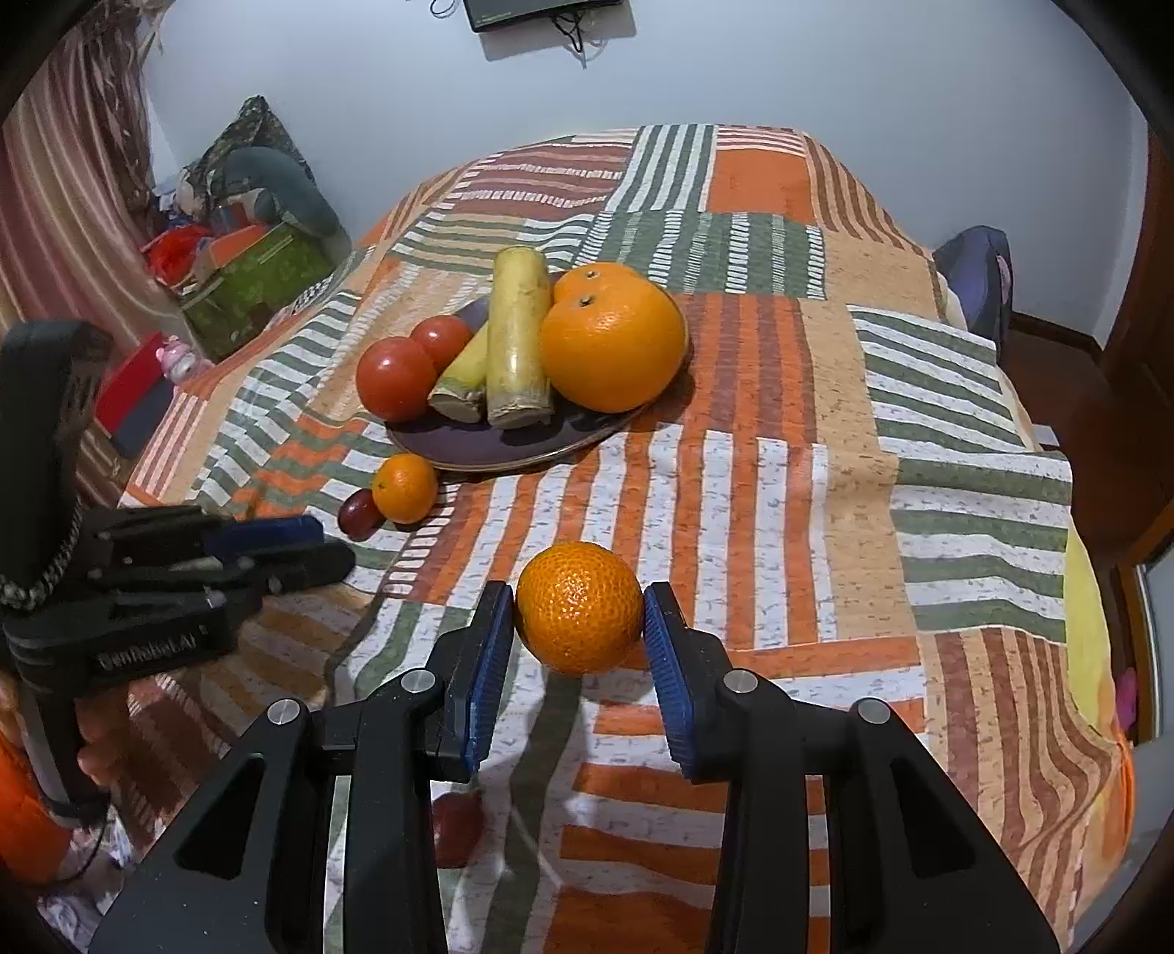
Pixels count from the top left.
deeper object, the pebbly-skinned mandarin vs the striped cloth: striped cloth
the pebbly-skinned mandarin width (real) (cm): 3
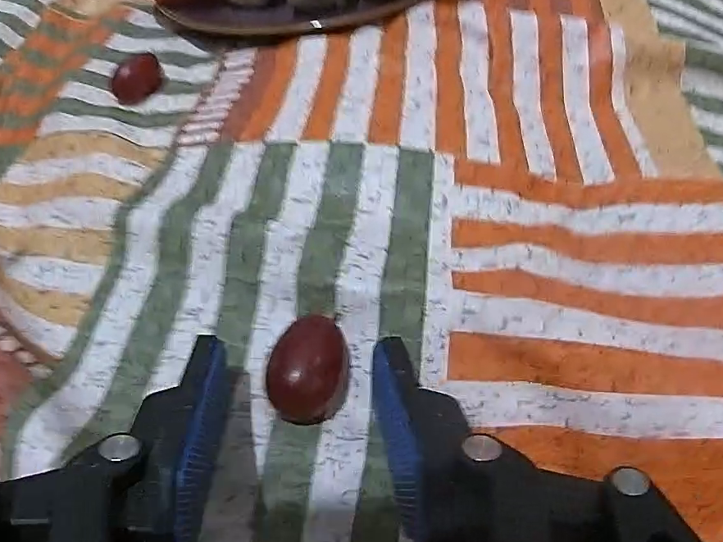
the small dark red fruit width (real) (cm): 2
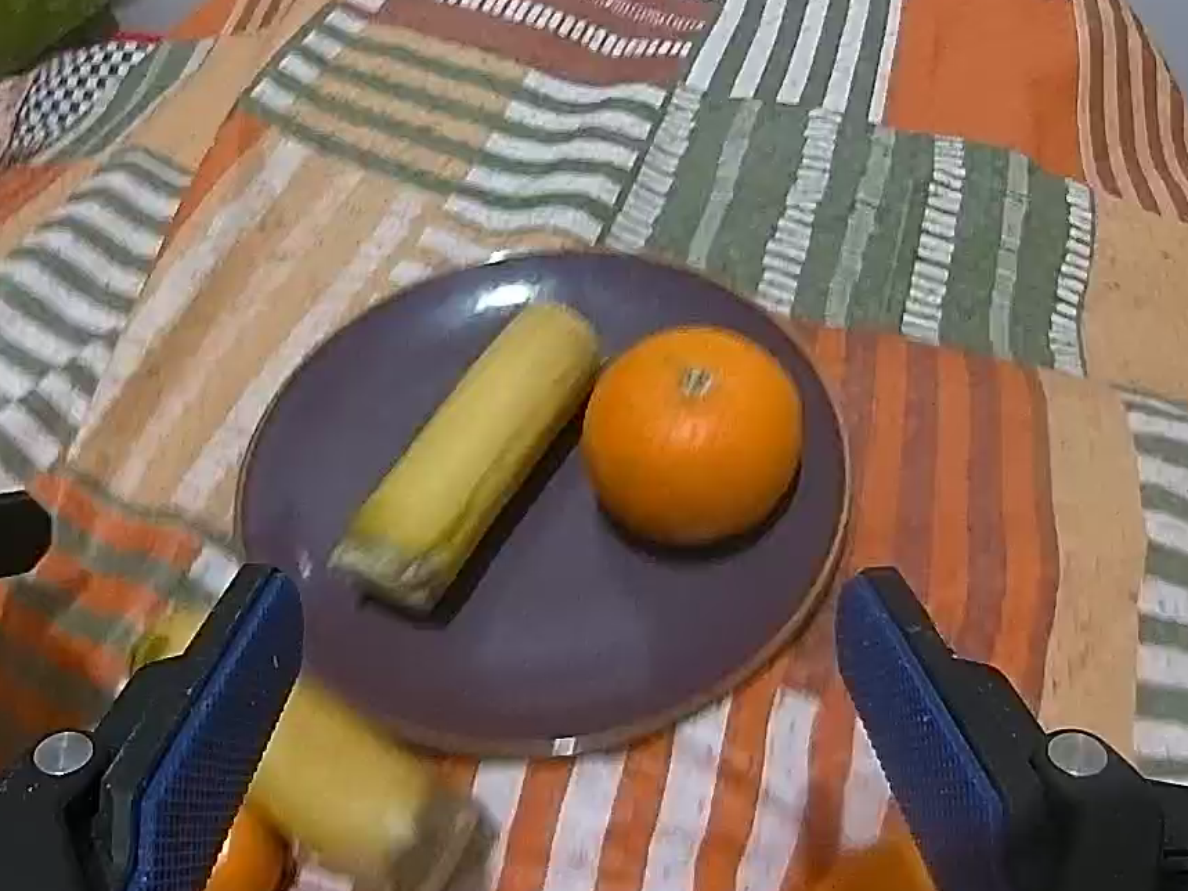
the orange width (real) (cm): 6
